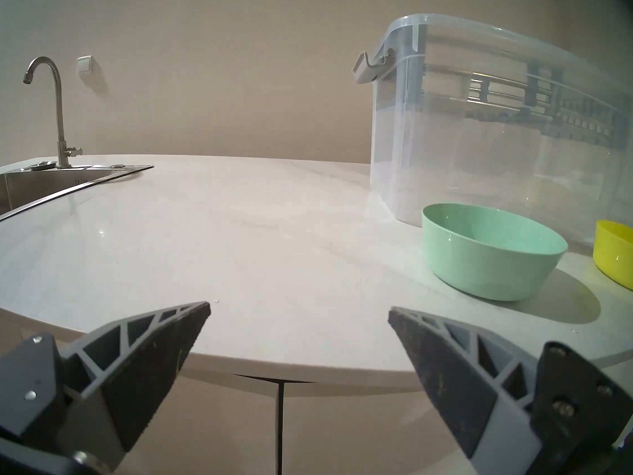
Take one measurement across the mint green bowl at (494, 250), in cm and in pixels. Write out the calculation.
Actual size ≈ 9.6 cm
Edge pixels: (423, 239), (554, 267)
Apparent size = sqrt((554 - 423)^2 + (267 - 239)^2) = 134 px
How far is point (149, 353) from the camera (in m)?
0.071
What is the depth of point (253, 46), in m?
1.008
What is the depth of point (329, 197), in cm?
45.7
